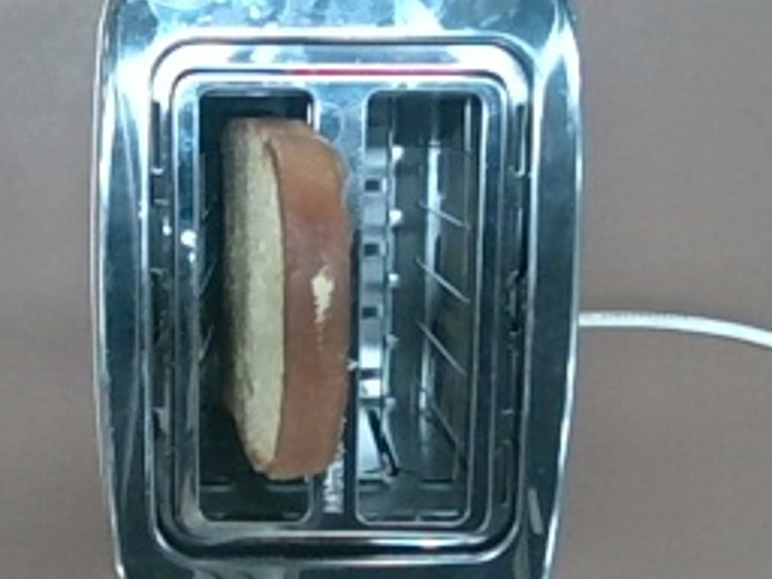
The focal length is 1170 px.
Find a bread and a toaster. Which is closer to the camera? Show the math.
Bread: at (291, 227), depth ≈ 31.5 cm
Toaster: at (396, 25), depth ≈ 35.5 cm
Comparison: 31.5 < 35.5
Closer: bread
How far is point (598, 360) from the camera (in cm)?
56.0
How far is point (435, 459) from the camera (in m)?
0.434
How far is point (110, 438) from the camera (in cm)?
38.4
